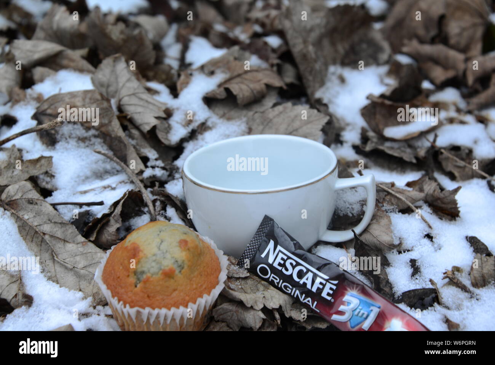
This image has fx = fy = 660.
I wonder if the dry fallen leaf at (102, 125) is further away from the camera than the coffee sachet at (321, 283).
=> yes
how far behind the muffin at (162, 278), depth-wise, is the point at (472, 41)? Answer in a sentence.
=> The point at (472, 41) is 261mm farther back.
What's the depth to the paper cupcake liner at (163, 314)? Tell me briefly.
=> Roughly 331mm from the viewpoint.
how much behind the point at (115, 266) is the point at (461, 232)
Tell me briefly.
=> By about 75mm.
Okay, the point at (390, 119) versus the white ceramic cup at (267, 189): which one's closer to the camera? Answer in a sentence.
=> The white ceramic cup at (267, 189) is the nearer one.
